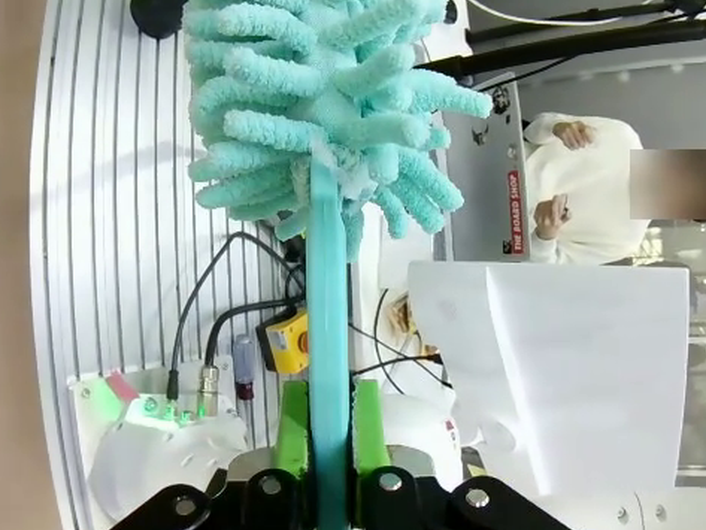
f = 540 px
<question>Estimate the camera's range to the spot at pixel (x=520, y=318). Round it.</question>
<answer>Roughly 67 cm from the viewpoint.</answer>
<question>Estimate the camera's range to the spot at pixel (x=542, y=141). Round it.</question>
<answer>Roughly 172 cm from the viewpoint.</answer>
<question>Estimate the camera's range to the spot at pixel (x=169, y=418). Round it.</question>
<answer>Roughly 56 cm from the viewpoint.</answer>
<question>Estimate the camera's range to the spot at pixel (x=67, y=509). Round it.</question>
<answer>Roughly 50 cm from the viewpoint.</answer>
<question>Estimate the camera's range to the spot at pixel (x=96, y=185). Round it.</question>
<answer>Roughly 56 cm from the viewpoint.</answer>
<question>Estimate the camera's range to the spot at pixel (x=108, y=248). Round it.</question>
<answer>Roughly 57 cm from the viewpoint.</answer>
